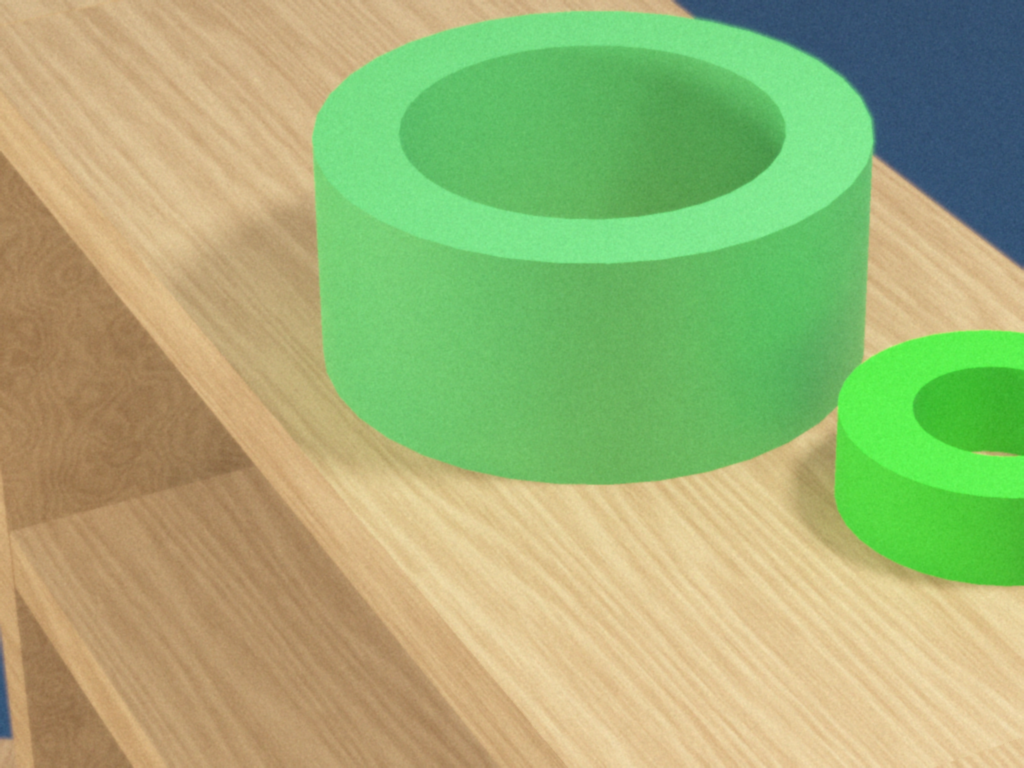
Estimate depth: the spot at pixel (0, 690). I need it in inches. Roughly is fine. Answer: The spot at pixel (0, 690) sits about 91 inches away.
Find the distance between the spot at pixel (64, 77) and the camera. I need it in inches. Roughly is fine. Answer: The spot at pixel (64, 77) sits about 31 inches away.
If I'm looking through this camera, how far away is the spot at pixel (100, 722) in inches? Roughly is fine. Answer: 37 inches, roughly.
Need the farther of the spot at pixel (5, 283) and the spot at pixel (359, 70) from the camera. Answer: The spot at pixel (5, 283), it's more distant.
